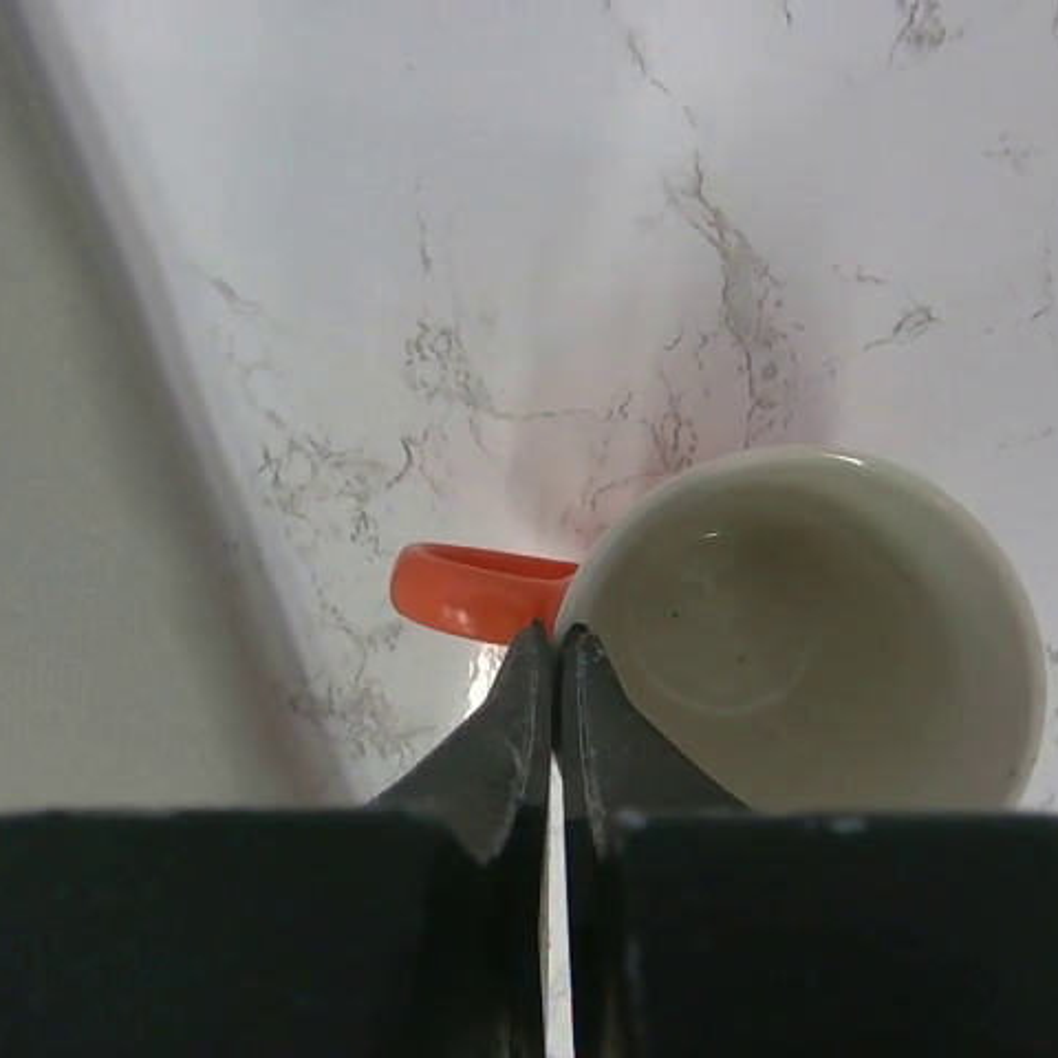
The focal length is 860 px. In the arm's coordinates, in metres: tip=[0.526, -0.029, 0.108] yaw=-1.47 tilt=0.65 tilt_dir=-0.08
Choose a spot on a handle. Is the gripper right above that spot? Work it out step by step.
Handle: pixel (470, 594)
Spot straight below the gripper: (516, 532)
Offset right in the image ≈ -0.014 m
Offset up in the image ≈ 0.001 m
Image right, in the arm's axes = (cos(yaw), sin(yaw)) = (cos(-1.47), sin(-1.47)) = (0.101, -0.995)
Image up, in the arm's axes = (-sin(yaw), cos(yaw)) = (0.995, 0.101)
Move = offset right × image right + offset up × image up = -0.014 × (0.101, -0.995) + 0.001 × (0.995, 0.101) = (0.000, 0.014) m
Target = tip + move = (0.526, -0.029) + (0.000, 0.014) = (0.526, -0.015) m
Distance to move = √(0.000² + 0.014²) = 0.014 m
Lined up (within 0.02 m)? 0.014 < 0.02, so yes
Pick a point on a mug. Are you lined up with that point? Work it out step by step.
Mug: pixel (803, 611)
Spot straight below the gripper: (516, 532)
Offset right in the image ≈ 0.061 m
Offset up in the image ≈ -0.008 m
Image right, in the arm's axes = (cos(yaw), sin(yaw)) = (cos(-1.47), sin(-1.47)) = (0.101, -0.995)
Image up, in the arm's axes = (-sin(yaw), cos(yaw)) = (0.995, 0.101)
Move = offset right × image right + offset up × image up = 0.061 × (0.101, -0.995) + (-0.008) × (0.995, 0.101) = (-0.002, -0.062) m
Target = tip + move = (0.526, -0.029) + (-0.002, -0.062) = (0.524, -0.091) m
Distance to move = √((-0.002)² + (-0.062)²) = 0.062 m
Lined up (within 0.02 m)? 0.062 ≥ 0.02, so no
